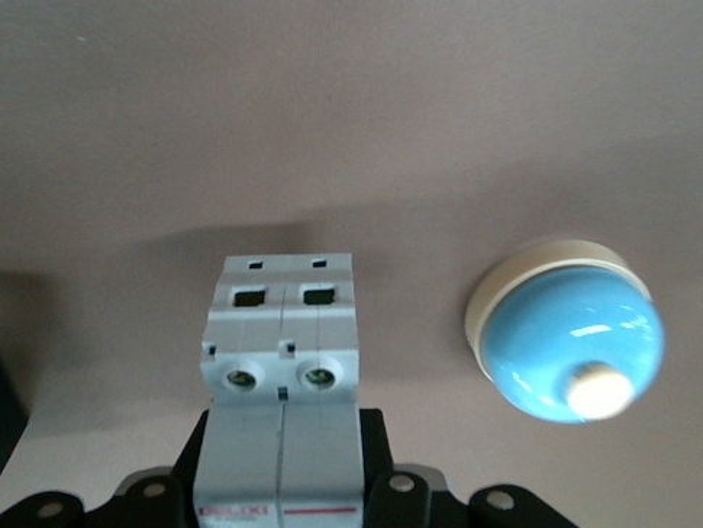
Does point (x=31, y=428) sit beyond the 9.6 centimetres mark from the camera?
yes
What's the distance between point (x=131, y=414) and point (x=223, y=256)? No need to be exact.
My estimate is 9 centimetres.
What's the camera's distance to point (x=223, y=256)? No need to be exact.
19 centimetres.
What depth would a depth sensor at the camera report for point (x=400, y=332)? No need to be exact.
Looks like 22 centimetres.
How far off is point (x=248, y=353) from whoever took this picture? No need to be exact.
13 centimetres, roughly.
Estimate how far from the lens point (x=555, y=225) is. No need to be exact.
Maybe 19 centimetres.
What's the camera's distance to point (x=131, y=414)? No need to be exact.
The camera is 23 centimetres from point (x=131, y=414).
